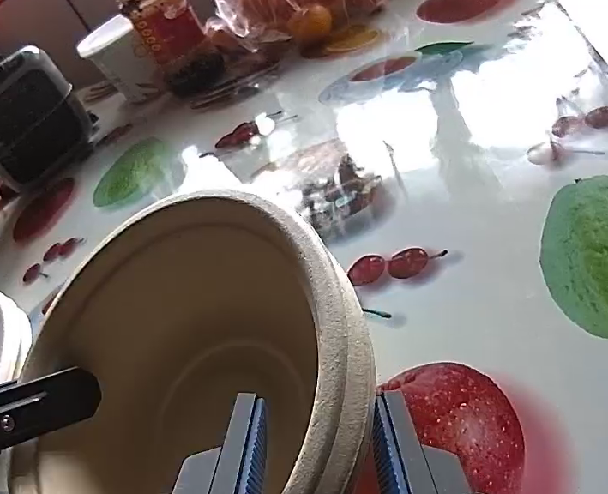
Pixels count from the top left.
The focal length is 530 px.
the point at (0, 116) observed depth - 0.459 m
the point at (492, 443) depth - 0.171 m
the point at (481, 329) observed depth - 0.205 m
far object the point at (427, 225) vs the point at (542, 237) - the point at (427, 225)
